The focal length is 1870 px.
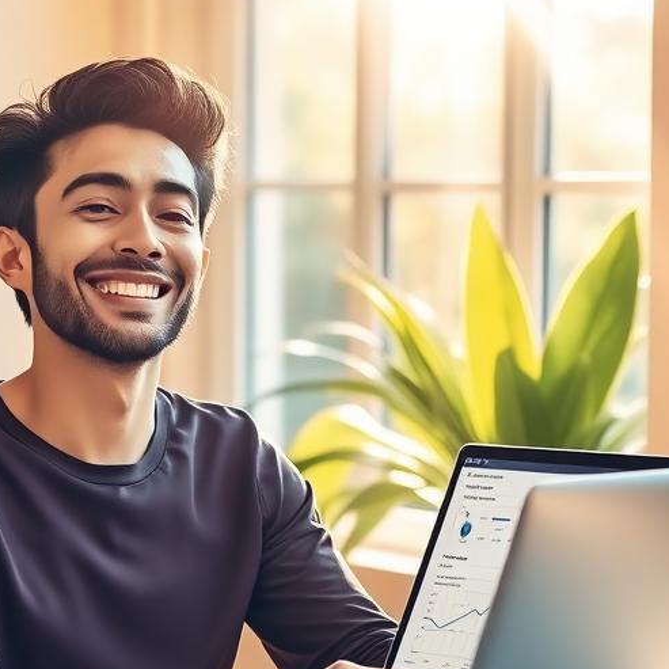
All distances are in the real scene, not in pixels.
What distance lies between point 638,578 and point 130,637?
0.61 meters

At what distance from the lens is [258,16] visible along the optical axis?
362 centimetres

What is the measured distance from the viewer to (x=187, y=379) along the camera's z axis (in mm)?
3670

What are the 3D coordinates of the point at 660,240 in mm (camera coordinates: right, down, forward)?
(450, -129, 2620)

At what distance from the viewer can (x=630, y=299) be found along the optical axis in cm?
249

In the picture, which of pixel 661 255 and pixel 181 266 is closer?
pixel 181 266

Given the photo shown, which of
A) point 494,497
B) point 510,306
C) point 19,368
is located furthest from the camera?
point 19,368

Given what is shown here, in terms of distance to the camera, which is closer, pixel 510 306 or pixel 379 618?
pixel 379 618

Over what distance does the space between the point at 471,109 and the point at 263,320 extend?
2.14 ft

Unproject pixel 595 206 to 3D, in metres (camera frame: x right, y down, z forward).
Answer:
(0.41, -0.20, 3.01)

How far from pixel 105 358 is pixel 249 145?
1.89m

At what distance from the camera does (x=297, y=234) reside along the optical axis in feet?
11.6

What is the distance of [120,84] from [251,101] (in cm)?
176

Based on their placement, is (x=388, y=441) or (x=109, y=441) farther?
(x=388, y=441)

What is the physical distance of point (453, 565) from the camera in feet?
5.32

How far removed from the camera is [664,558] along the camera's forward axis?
132 centimetres

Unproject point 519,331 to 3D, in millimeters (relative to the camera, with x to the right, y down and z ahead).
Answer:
(251, -3, 2559)

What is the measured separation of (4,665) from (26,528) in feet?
0.43

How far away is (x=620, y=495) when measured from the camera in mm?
1258

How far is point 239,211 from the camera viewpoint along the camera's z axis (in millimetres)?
3623

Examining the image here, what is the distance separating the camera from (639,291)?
8.94ft

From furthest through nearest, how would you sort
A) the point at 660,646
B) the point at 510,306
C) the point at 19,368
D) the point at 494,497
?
the point at 19,368, the point at 510,306, the point at 494,497, the point at 660,646

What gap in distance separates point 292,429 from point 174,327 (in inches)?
69.7
